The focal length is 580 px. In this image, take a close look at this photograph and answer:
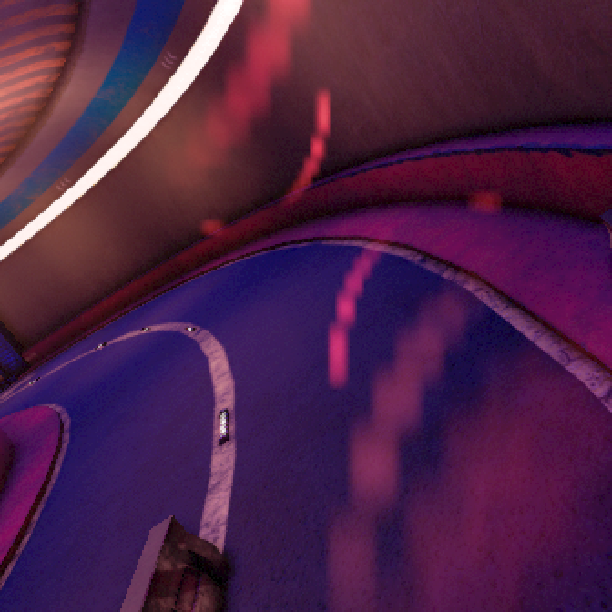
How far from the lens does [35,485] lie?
49.7 feet

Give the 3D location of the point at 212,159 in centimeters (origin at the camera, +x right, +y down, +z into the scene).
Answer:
(-455, -729, 2790)

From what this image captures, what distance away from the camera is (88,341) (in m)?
37.9

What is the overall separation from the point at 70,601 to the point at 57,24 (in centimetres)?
1988

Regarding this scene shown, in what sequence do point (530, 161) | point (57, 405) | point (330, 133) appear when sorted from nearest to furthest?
point (530, 161), point (330, 133), point (57, 405)

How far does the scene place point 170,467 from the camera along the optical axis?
429 inches

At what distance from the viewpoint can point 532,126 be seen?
9.01 m

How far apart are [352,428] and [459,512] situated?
256cm

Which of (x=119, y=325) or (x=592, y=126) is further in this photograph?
(x=119, y=325)

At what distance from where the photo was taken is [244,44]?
19245mm

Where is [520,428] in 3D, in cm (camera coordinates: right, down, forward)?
(209, 115, 583)

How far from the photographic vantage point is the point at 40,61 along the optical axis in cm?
2366

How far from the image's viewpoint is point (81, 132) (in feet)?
104

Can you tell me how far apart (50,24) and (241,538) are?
20.7m

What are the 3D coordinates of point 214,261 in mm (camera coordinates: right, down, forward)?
(-4968, -2643, 32050)

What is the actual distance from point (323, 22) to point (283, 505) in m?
11.6

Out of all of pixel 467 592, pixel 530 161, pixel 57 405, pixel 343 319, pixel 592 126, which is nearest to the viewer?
pixel 467 592

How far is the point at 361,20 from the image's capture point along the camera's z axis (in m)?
12.2

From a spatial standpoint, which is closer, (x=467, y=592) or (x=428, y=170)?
(x=467, y=592)

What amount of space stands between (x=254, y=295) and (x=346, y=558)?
13140 millimetres

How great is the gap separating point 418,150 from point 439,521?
1028 cm

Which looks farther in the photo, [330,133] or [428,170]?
[330,133]

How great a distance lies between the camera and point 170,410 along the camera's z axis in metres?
13.8
